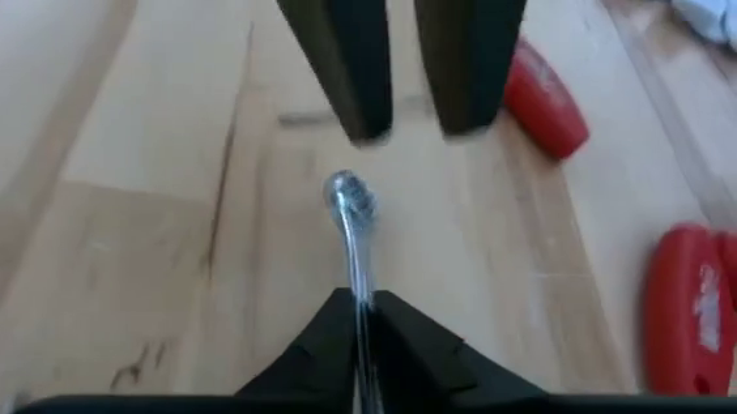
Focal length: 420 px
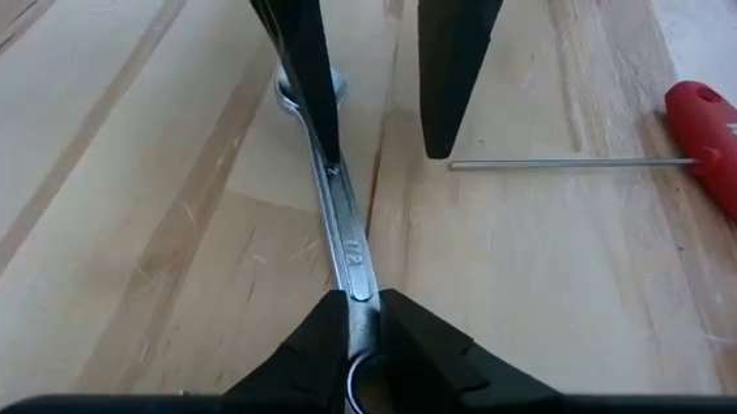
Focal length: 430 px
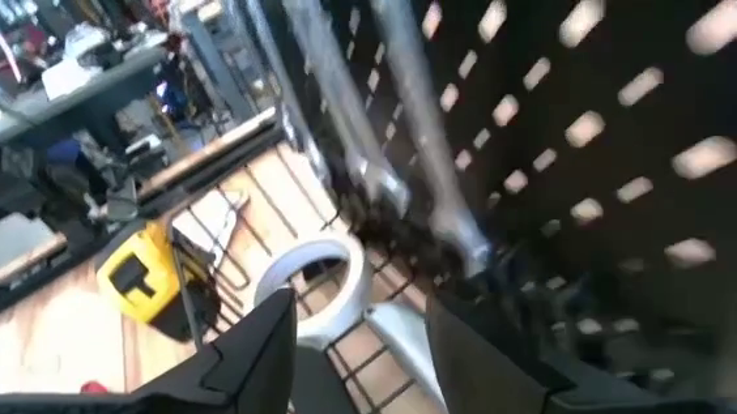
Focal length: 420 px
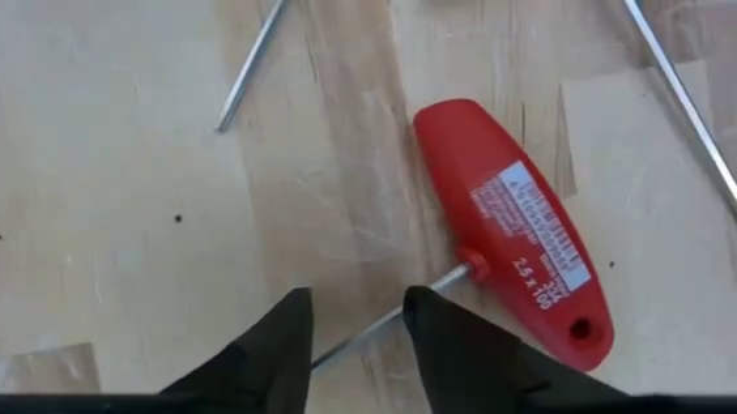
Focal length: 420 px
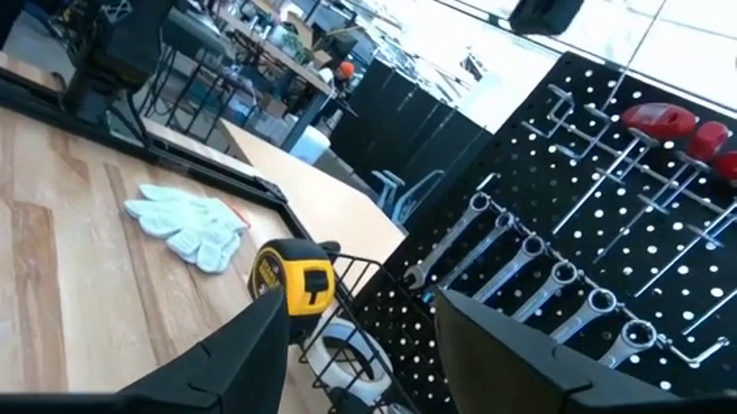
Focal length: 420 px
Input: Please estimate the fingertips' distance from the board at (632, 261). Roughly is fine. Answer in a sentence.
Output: I estimate 0.33 meters.
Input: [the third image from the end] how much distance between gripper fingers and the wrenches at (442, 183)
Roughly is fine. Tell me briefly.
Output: 0.10 meters, roughly.
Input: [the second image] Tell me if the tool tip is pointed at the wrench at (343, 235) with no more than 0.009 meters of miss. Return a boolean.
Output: False
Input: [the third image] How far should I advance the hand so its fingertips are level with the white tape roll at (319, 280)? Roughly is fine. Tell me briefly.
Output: Approximately 0.25 meters.
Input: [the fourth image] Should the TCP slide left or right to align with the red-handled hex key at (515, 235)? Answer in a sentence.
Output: I'd say right.
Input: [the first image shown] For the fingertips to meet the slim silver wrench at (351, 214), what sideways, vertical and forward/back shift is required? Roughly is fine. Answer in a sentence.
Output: The fingertips need to go 0.00 meters to the left, 0.02 meters up and 0.03 meters forward.
